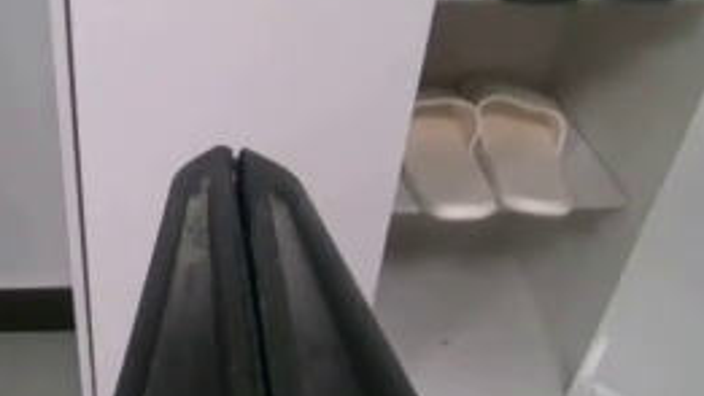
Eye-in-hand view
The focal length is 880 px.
The camera depth at pixel 424,370 is 913mm.
The direct distance between pixel 424,370 and pixel 451,386 works out to 29mm.
Pixel 538,133 has a depth from the camera of 869mm.
The range offset of pixel 451,386 beyond pixel 66,30 is 365mm.
From pixel 697,87 to pixel 494,41 it is 266mm.
